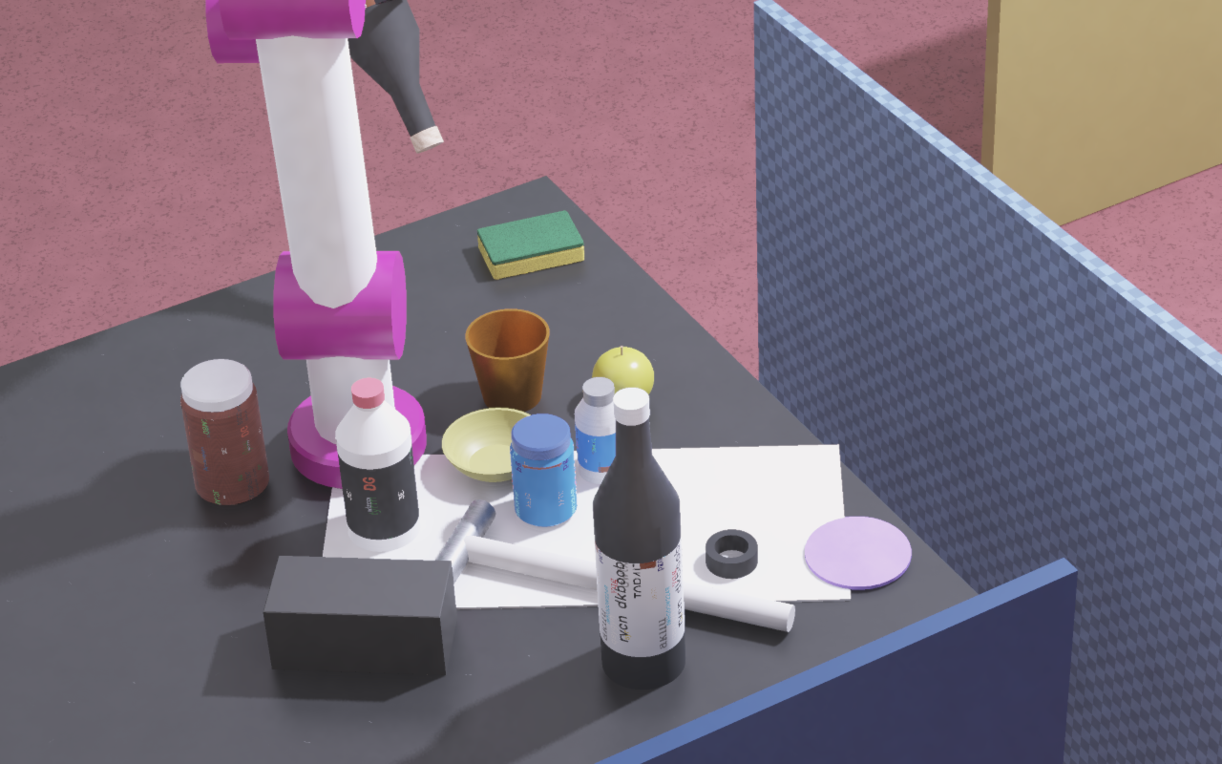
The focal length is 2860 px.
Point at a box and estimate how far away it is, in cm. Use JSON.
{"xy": [361, 615], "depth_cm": 254.6}
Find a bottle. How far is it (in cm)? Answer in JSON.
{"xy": [639, 557], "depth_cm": 246.1}
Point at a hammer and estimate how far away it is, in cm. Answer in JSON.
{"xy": [584, 572], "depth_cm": 264.8}
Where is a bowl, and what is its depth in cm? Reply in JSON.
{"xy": [482, 443], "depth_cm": 283.1}
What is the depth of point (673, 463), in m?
2.803
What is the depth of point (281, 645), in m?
2.578
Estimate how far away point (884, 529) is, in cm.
270.6
